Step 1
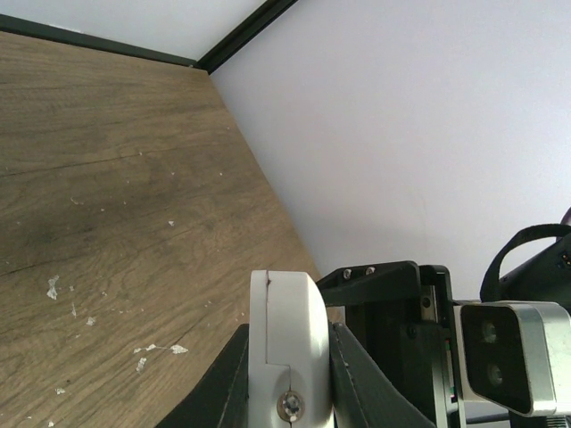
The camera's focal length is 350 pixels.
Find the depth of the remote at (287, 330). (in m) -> 0.082 m
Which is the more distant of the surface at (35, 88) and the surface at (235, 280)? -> the surface at (235, 280)
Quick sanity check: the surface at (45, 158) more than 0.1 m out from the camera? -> yes
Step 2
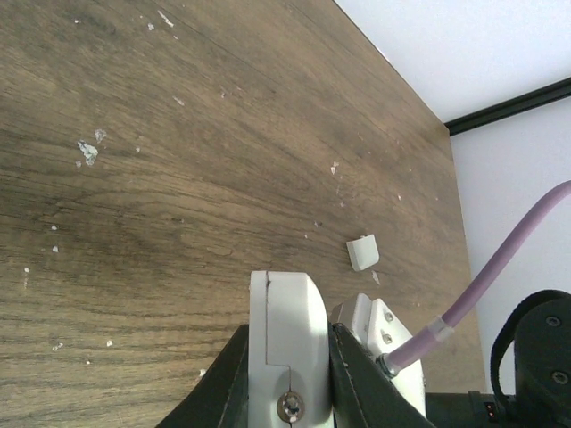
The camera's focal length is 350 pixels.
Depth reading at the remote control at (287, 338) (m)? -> 0.080 m
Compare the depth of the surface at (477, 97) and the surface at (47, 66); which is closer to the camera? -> the surface at (47, 66)
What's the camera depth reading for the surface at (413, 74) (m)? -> 0.737 m
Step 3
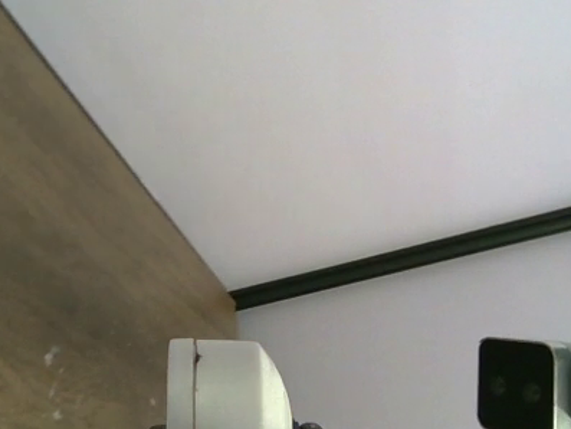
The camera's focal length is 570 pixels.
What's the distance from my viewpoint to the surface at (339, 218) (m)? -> 0.897 m
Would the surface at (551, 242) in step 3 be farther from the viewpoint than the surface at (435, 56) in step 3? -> yes
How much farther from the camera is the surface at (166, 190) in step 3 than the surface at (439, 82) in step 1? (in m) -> 0.139 m
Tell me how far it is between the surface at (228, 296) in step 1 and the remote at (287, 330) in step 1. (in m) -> 0.439 m
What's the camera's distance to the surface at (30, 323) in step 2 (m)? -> 0.176 m
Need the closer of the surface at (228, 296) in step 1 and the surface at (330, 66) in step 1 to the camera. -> the surface at (228, 296) in step 1
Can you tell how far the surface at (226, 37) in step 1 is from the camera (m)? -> 0.744 m
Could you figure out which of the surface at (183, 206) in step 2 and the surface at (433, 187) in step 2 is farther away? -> the surface at (433, 187) in step 2
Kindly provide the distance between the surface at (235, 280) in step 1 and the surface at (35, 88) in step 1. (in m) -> 0.346 m
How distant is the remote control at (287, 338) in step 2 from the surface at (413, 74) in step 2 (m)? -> 0.781 m
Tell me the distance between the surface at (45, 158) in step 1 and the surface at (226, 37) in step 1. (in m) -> 0.512 m
